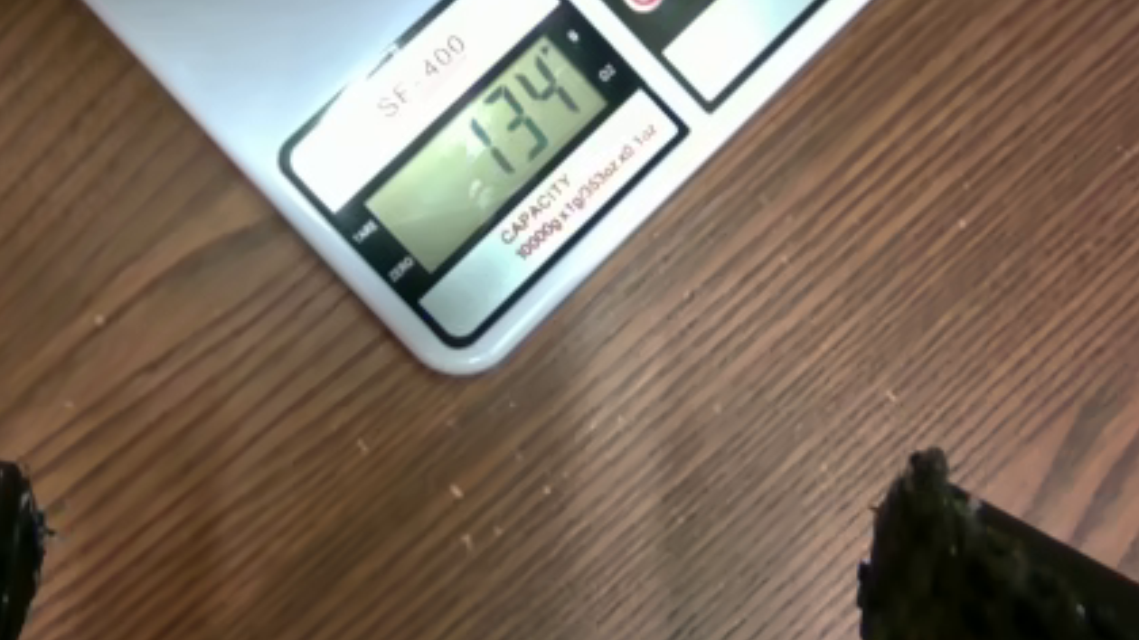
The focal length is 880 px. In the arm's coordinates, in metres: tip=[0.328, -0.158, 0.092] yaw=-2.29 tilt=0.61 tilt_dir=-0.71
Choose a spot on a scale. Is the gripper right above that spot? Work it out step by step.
Scale: pixel (470, 33)
Going straight down, the gripper lands at: (468, 428)
Error right in the image ~ 0.000 m
Error up in the image ~ 0.081 m
Image right, in the arm's axes = (cos(yaw), sin(yaw)) = (cos(-2.29), sin(-2.29)) = (-0.659, -0.752)
Image up, in the arm's axes = (-sin(yaw), cos(yaw)) = (0.752, -0.659)
Move = error right * image right + error up * image up = 0.000 * (-0.659, -0.752) + 0.081 * (0.752, -0.659) = (0.061, -0.053) m
Target = tip + move = (0.328, -0.158) + (0.061, -0.053) = (0.389, -0.211) m
Distance to move = sqrt(0.061**2 + (-0.053)**2) = 0.081 m
Lined up (within 0.02 m)? 0.081 >= 0.02, so no
